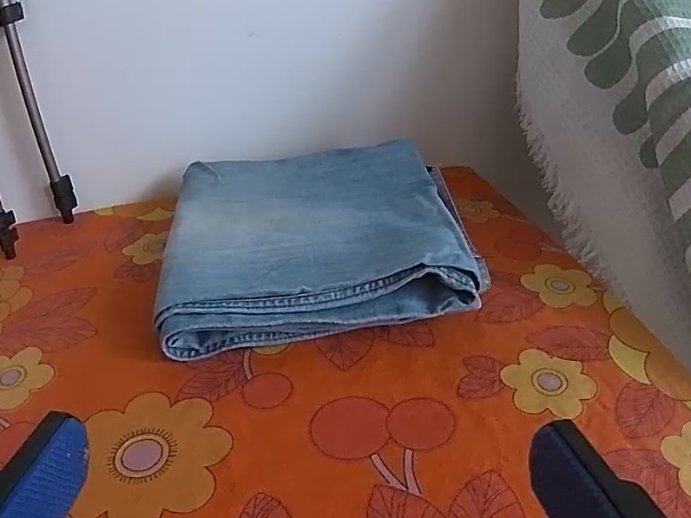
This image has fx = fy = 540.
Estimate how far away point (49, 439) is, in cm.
9.4
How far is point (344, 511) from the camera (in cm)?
26.3
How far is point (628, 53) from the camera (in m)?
0.409
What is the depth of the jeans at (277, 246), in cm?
43.9
